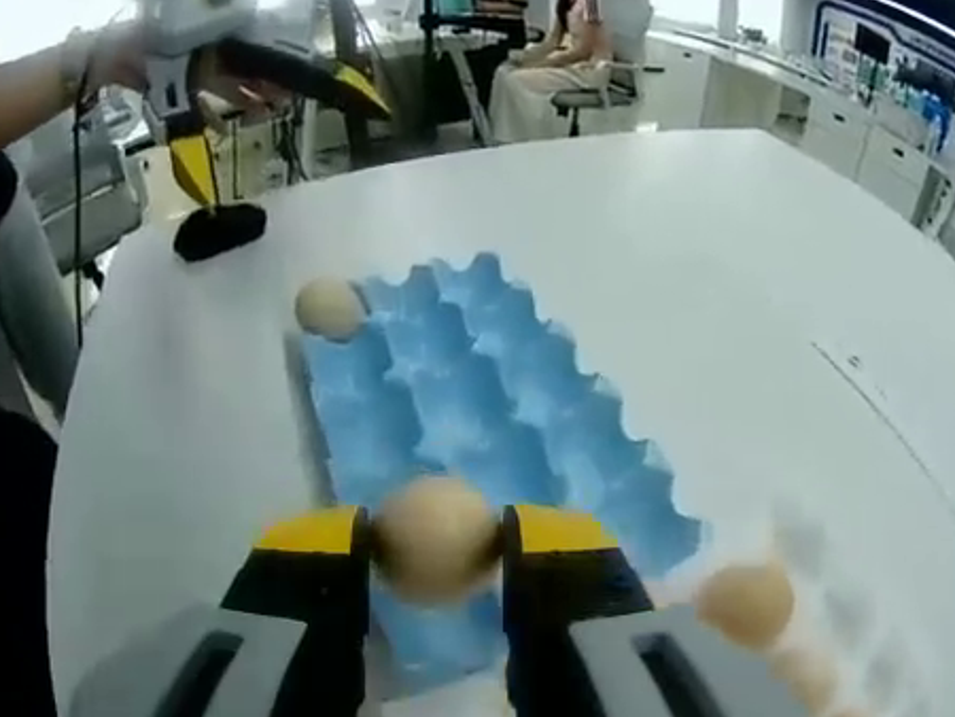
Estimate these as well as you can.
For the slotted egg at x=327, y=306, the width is 4.3cm.
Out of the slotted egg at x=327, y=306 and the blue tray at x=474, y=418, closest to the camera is the blue tray.
